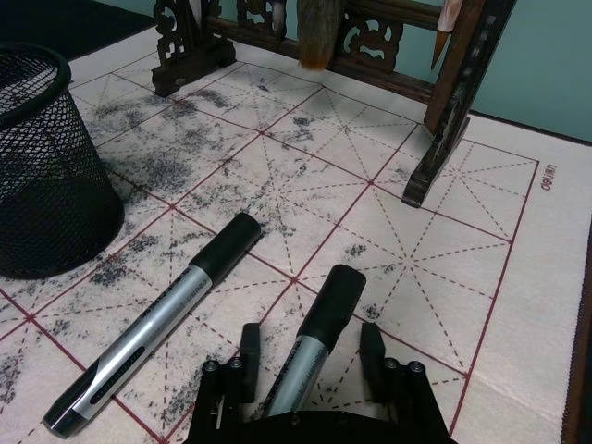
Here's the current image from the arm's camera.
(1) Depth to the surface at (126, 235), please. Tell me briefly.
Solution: Estimated at 22.8 centimetres.
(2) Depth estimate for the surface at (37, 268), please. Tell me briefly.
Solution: Around 19.9 centimetres.
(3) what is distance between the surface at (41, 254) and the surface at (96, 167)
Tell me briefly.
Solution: Around 5.5 centimetres.
